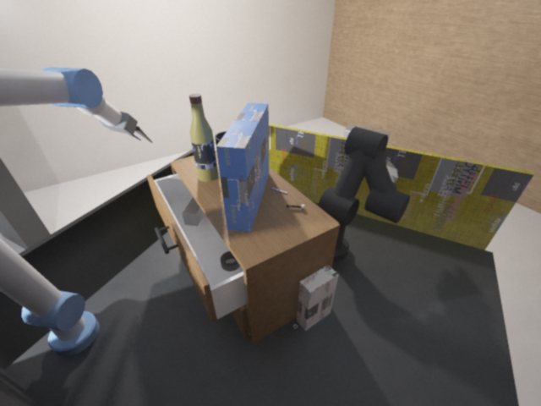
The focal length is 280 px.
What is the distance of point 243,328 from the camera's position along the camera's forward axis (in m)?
0.69

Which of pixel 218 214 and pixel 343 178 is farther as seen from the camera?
pixel 343 178

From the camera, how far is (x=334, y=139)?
1099 mm

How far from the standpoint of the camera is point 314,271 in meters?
0.69

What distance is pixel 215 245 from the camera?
77.8cm

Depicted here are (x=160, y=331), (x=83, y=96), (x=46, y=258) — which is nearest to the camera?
(x=83, y=96)

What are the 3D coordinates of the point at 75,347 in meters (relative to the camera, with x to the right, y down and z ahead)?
(-0.477, 0.353, 0.679)

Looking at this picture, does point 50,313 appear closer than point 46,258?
Yes

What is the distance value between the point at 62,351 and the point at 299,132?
1024 mm

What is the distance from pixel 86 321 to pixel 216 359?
360mm

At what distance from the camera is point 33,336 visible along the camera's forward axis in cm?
84.6

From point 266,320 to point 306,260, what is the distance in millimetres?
189

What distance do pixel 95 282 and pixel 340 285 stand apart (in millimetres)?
853

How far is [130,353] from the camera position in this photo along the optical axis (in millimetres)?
695

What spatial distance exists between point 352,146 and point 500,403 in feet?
2.26

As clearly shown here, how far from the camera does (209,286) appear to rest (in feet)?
1.74

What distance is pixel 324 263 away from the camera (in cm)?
69.4

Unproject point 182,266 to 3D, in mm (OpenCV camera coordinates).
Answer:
(-293, 209, 918)

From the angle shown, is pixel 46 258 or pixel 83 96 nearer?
pixel 83 96

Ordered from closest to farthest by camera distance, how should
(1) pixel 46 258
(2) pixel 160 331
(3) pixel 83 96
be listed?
(3) pixel 83 96 → (2) pixel 160 331 → (1) pixel 46 258

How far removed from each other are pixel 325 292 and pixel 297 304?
9.1cm

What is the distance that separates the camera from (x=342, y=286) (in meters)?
0.85

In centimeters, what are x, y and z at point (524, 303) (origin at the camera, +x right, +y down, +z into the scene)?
(170.2, 67.1, 185.6)
